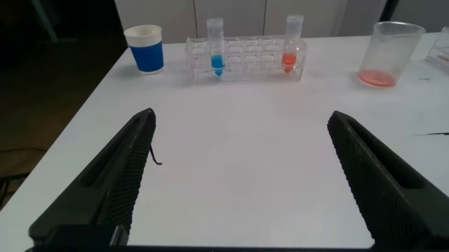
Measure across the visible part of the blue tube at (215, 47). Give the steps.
True size ≈ 11.0 cm
Edges: (214, 17), (217, 75)
Size in pixels = sqrt((217 - 214)^2 + (75 - 17)^2) = 58 px
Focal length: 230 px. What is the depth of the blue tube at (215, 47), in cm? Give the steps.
Depth = focal length * true size / size in pixels = 230 * 11.0 / 58 = 43.6 cm
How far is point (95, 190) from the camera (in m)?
0.071
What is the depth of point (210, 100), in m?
0.431
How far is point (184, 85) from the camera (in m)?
0.475
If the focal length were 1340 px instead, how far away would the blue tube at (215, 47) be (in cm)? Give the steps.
Depth = focal length * true size / size in pixels = 1340 * 11.0 / 58 = 254.1 cm
